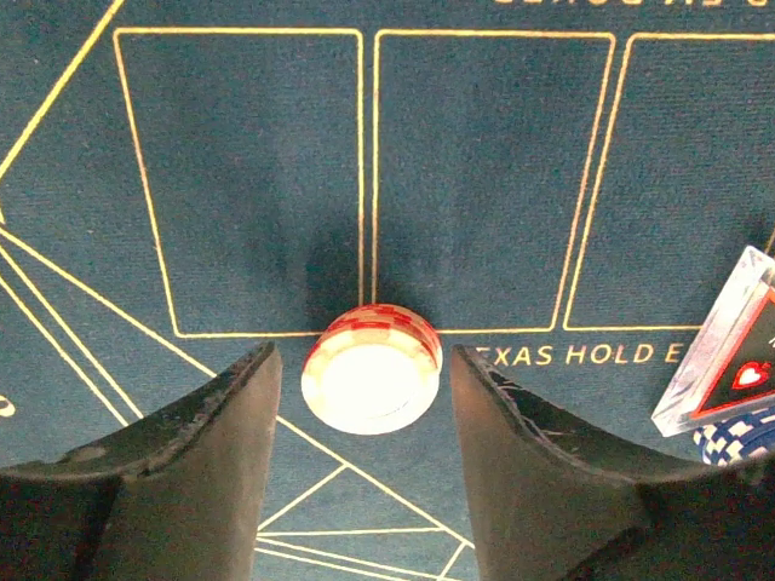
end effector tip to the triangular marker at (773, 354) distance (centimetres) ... 13.6
